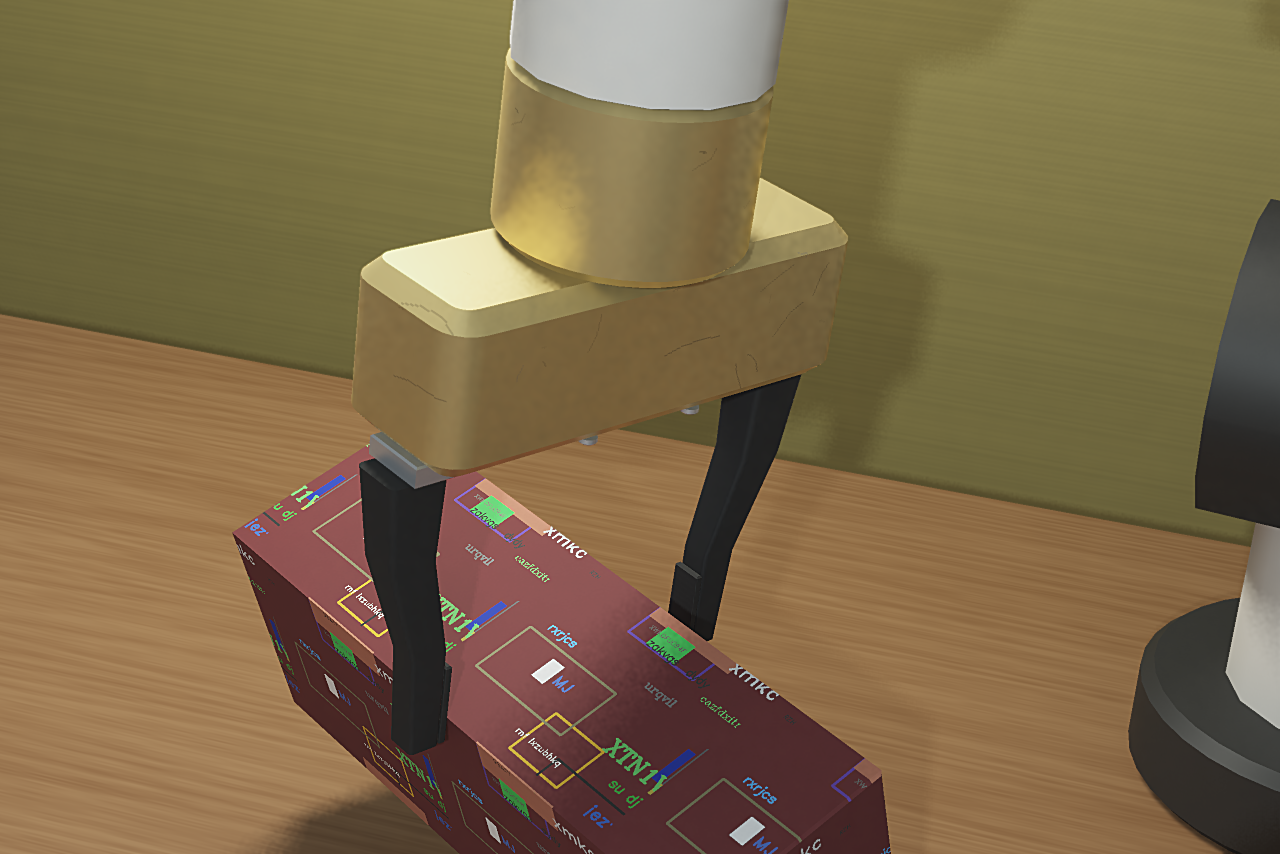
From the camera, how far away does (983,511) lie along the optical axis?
0.943 metres

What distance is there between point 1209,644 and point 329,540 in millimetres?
316

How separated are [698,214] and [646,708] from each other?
5.30 inches

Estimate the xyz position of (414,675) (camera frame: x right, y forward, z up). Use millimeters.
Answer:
(-57, 581, -63)

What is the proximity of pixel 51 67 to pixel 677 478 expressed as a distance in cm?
45.1

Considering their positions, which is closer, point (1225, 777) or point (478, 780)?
point (478, 780)

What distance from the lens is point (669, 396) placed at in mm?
572

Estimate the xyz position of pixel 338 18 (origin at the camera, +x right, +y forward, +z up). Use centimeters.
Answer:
(-14.9, 113.2, 20.2)

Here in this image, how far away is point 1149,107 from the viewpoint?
3.392 feet

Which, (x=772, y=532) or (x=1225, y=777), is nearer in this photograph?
(x=1225, y=777)

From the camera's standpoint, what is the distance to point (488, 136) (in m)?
1.134

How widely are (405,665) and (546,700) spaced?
40 mm

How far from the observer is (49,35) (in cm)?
118.3

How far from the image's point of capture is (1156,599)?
0.885 m

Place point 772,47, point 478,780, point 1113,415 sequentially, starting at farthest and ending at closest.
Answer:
point 1113,415 → point 478,780 → point 772,47

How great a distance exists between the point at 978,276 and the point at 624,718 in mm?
548

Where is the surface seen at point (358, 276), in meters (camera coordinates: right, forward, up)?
(-0.146, 1.188, 0.078)

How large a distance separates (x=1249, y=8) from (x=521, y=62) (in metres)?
0.566

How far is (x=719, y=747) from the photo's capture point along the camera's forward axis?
57.6 cm

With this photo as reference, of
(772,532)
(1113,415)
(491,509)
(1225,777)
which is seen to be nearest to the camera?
(491,509)

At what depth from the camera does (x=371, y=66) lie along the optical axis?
3.732 ft

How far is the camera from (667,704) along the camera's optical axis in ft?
1.934

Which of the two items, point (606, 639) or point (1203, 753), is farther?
point (1203, 753)
